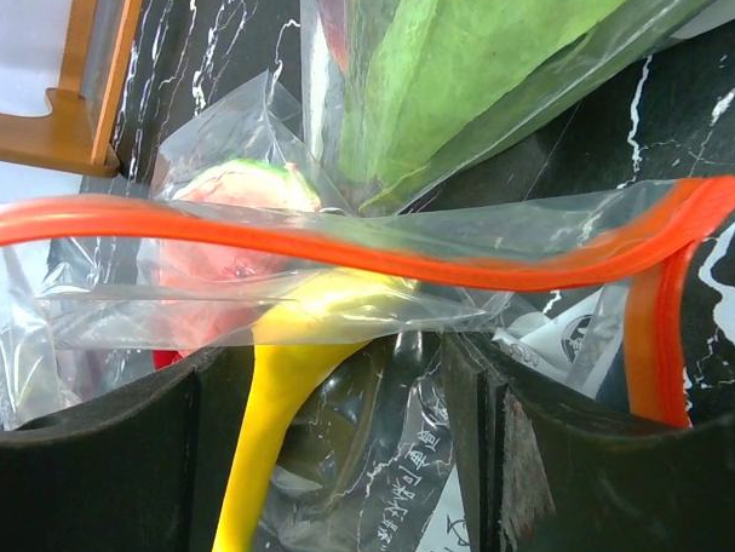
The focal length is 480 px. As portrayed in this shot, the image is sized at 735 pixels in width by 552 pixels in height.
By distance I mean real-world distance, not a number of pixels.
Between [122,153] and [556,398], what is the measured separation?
44.8 cm

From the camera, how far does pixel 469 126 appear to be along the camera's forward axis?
109 millimetres

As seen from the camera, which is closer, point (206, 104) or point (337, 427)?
point (337, 427)

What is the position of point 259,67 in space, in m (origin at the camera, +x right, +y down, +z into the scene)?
(-0.058, -0.112, 0.255)

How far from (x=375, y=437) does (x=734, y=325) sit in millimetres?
120

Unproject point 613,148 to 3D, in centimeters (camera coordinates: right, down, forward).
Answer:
(6.3, -3.3, 12.1)

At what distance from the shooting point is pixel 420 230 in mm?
141

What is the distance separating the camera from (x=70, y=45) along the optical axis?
494 millimetres

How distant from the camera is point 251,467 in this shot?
0.617 feet

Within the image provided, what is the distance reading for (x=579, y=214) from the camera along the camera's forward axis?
4.98 inches

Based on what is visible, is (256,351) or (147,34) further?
(147,34)

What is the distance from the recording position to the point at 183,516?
0.301ft

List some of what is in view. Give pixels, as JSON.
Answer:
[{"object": "zip-top bag", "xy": [350, 277]}]

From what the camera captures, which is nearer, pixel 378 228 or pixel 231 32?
pixel 378 228

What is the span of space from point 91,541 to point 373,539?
13.5 centimetres

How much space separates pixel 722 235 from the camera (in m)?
0.103

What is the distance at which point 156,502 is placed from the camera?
0.080 m
